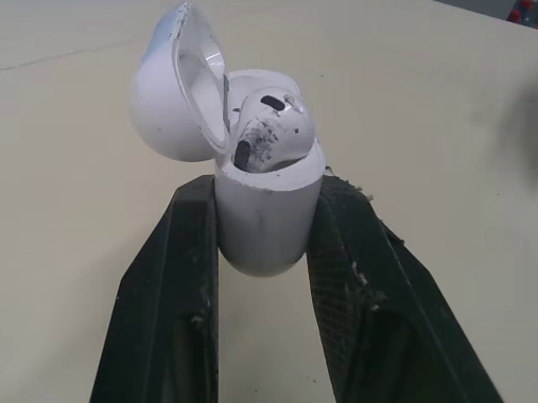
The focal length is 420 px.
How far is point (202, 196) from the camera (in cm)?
7.7
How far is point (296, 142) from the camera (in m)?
0.073
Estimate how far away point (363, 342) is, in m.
0.063
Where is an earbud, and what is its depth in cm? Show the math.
Position in the image: (274, 135)
Edges: (234, 131), (313, 127)
Size in the image = sqrt((313 - 234)**2 + (131 - 127)**2) = 79 px
Real size ~ 1.4 cm
Depth = focal length * real size / size in the image = 420 * 1.4 / 79 = 7.4 cm
